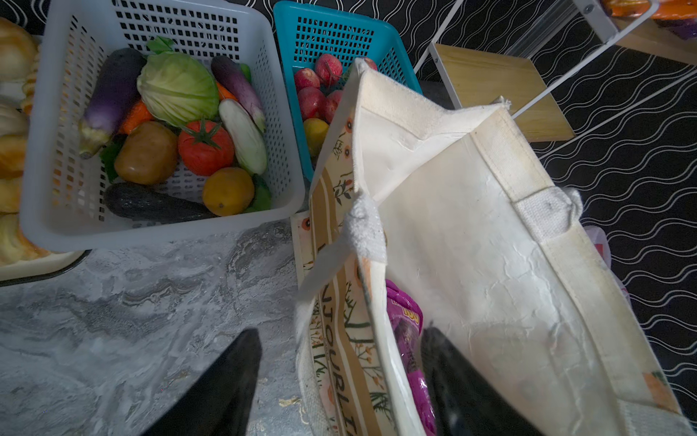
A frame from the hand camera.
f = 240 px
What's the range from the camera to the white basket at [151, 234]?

247 mm

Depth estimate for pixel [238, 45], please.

427 mm

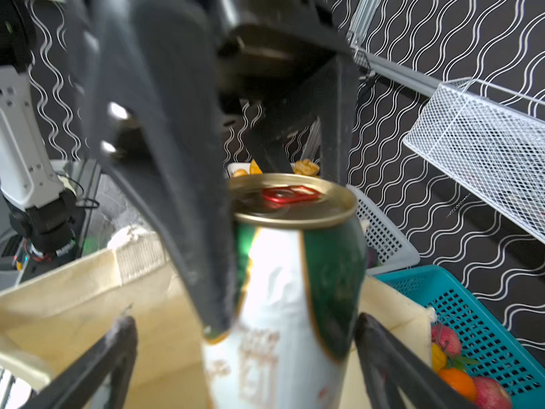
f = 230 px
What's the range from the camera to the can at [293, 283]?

67 mm

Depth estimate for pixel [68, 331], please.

154 mm

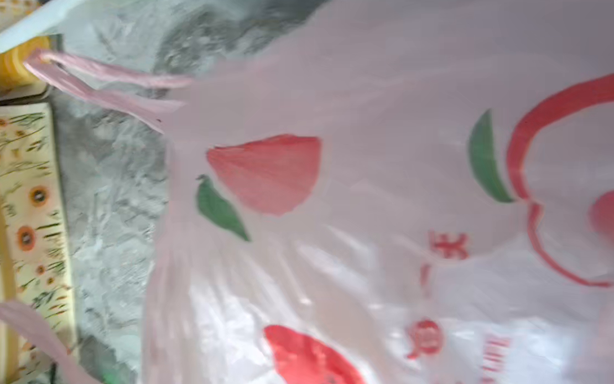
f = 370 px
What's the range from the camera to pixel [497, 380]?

160 mm

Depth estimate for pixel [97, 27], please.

387 mm

